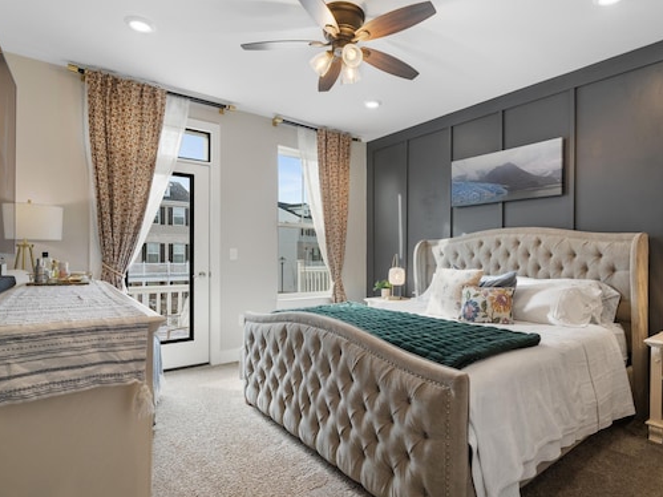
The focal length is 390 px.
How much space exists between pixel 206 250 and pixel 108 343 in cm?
316

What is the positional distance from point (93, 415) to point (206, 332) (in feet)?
10.3

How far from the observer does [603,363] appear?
7.28 ft

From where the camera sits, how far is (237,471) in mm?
2141

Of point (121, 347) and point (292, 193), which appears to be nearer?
point (121, 347)

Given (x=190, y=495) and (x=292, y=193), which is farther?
(x=292, y=193)

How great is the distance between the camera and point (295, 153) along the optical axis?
4.90m

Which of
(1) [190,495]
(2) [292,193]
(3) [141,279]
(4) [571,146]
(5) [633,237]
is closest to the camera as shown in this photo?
(1) [190,495]

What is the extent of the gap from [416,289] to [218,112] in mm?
2880

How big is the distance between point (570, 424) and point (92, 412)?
6.84 ft

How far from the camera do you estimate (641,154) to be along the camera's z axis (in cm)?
279

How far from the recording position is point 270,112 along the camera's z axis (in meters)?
4.44

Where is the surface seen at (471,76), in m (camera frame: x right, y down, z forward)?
(1.24, -1.51, 3.37)

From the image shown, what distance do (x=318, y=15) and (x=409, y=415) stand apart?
2.10 meters

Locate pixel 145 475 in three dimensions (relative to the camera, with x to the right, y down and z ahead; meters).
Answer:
(-0.57, 0.70, 1.24)

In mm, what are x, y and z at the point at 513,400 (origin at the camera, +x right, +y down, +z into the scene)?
(795, 663, 1600)

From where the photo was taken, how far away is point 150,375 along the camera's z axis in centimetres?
125

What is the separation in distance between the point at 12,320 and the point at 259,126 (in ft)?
12.3

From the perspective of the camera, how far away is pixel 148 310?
134 cm

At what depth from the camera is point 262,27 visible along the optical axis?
2.80 m

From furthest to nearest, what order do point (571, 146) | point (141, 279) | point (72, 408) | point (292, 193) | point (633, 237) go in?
point (292, 193)
point (141, 279)
point (571, 146)
point (633, 237)
point (72, 408)

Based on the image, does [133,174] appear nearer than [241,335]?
Yes

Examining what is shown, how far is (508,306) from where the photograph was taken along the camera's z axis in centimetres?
272
